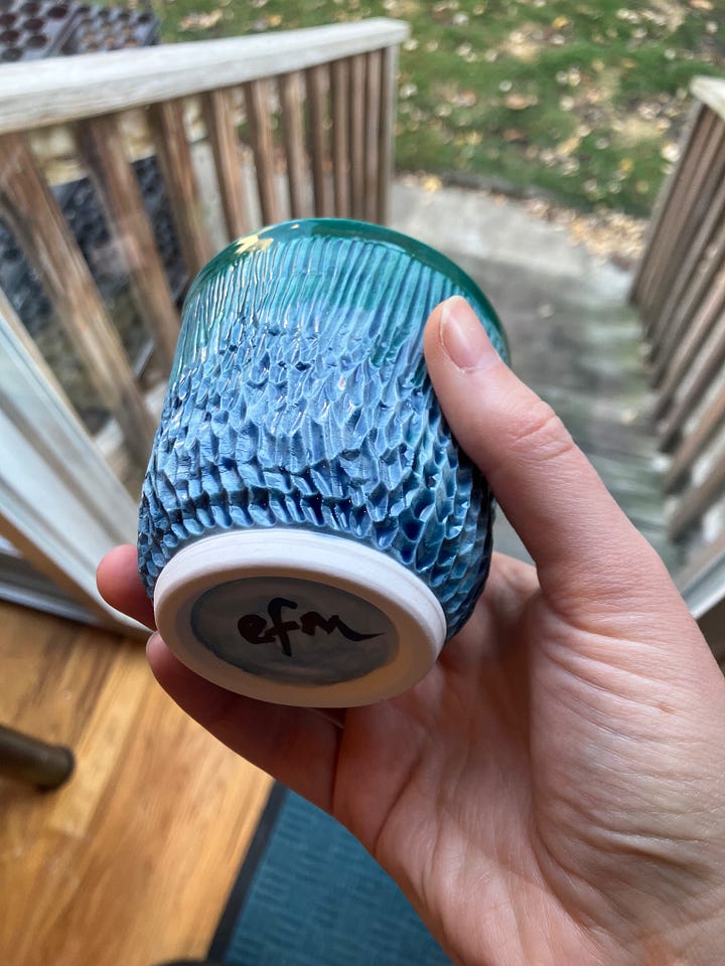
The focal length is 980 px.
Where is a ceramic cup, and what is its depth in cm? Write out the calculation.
Pixel: (311, 469)
Edge pixels: (303, 702), (323, 219)
Apparent size = √((323 - 303)² + (702 - 219)²) = 483 px
True size ≈ 9.0 cm
Depth = focal length × true size / apparent size = 980 × 9.0 / 483 = 18.3 cm
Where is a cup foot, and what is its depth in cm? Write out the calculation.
Pixel: (297, 618)
Edge pixels: (154, 594), (442, 640)
Apparent size = √((442 - 154)² + (640 - 594)²) = 292 px
True size ≈ 5.5 cm
Depth = focal length × true size / apparent size = 980 × 5.5 / 292 = 18.5 cm
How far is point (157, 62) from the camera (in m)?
0.27
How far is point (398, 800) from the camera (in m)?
0.26
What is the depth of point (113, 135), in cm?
27.4
